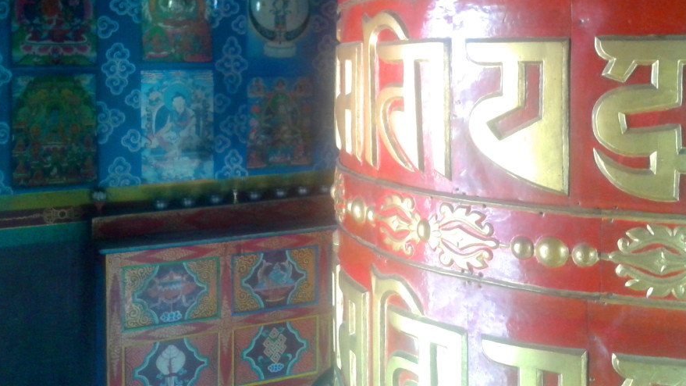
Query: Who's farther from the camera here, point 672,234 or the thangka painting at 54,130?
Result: the thangka painting at 54,130
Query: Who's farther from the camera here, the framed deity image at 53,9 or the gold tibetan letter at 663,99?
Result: the framed deity image
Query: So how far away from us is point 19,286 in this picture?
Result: 337.0 cm
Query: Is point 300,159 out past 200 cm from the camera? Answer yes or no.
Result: yes
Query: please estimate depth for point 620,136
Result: 176.5 cm
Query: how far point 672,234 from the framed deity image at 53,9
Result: 243.0 cm
